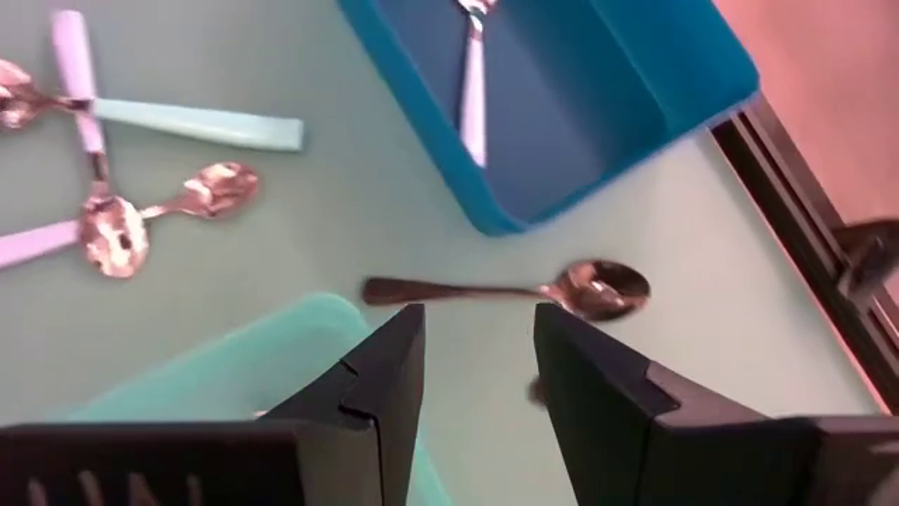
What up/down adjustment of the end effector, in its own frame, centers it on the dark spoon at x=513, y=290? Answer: down: 6.4 cm
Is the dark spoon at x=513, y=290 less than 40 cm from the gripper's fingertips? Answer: yes
